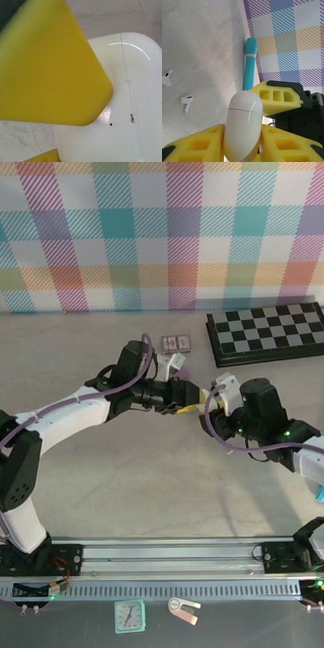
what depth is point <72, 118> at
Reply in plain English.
From the lens, point <72, 118> is about 0.072 metres away.

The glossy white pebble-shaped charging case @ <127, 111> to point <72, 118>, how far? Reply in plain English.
Straight-line distance, the glossy white pebble-shaped charging case @ <127, 111> to point <72, 118>: 0.017 metres.

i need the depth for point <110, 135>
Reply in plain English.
The estimated depth of point <110, 135> from the camera is 0.072 metres.

